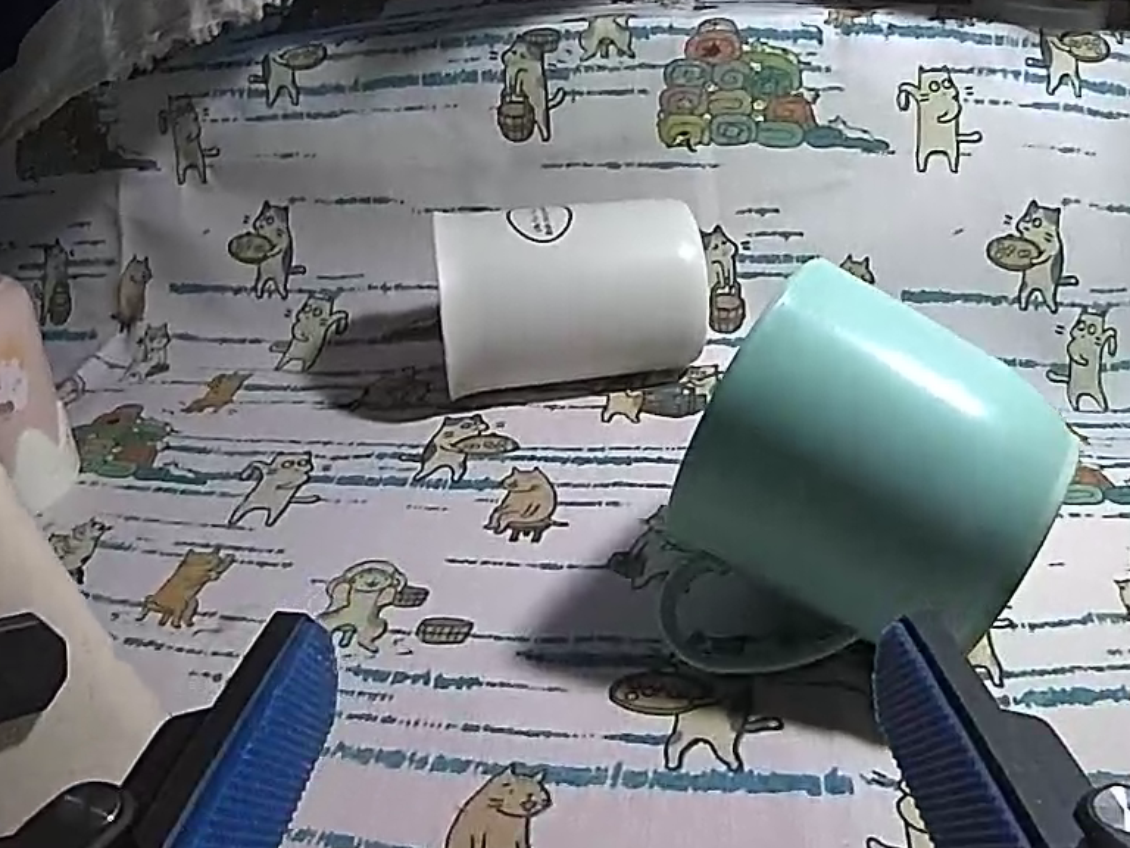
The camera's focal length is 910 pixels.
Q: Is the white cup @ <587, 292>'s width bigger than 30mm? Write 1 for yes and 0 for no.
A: 1
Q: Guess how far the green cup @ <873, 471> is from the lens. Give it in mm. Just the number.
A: 206
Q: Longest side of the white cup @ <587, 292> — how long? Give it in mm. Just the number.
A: 108
